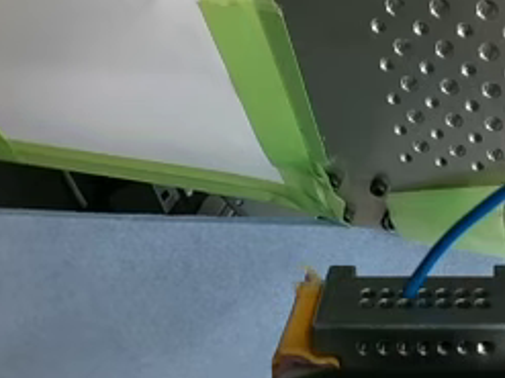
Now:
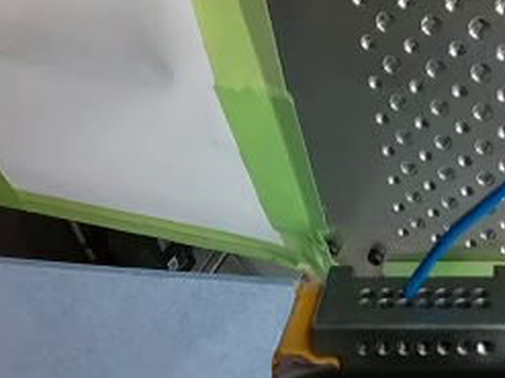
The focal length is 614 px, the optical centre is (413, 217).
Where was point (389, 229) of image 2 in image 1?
[391, 155]
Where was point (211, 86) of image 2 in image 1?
[195, 2]
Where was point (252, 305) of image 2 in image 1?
[254, 247]
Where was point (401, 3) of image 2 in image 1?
out of view
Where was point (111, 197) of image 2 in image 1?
[103, 140]
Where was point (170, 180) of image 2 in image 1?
[161, 117]
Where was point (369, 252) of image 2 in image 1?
[371, 182]
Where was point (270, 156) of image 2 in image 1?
[263, 80]
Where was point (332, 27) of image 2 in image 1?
out of view
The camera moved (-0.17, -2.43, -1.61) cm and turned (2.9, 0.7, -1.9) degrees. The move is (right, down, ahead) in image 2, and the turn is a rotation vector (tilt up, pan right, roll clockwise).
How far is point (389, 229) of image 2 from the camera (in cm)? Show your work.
Match in image 1: (391, 155)
Lens distortion: small
Without the rotation = (391, 155) rotated by (-2.9, -0.7, 1.9) degrees = (385, 185)
Disparity in y = 185 - 229 = -44 px
Pixels from centre = 185 - 217 = -32 px
Depth = (focal length * move down - pixels from centre * move ahead) / disparity = (614 * (-2.43) - (-32) * (-1.61)) / (-44) = (-1492.02 - 51.52) / (-44) = -1543.54 / (-44) = 35.1 cm
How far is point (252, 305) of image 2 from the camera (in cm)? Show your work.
Match in image 1: (254, 247)
Lens distortion: small
Without the rotation = (254, 247) rotated by (-2.9, -0.7, 1.9) degrees = (244, 273)
Disparity in y = 273 - 305 = -32 px
Pixels from centre = 273 - 217 = 56 px
Depth = (focal length * move down - pixels from centre * move ahead) / disparity = (614 * (-2.43) - 56 * (-1.61)) / (-32) = (-1492.02 - (-90.16)) / (-32) = -1401.86 / (-32) = 43.8 cm
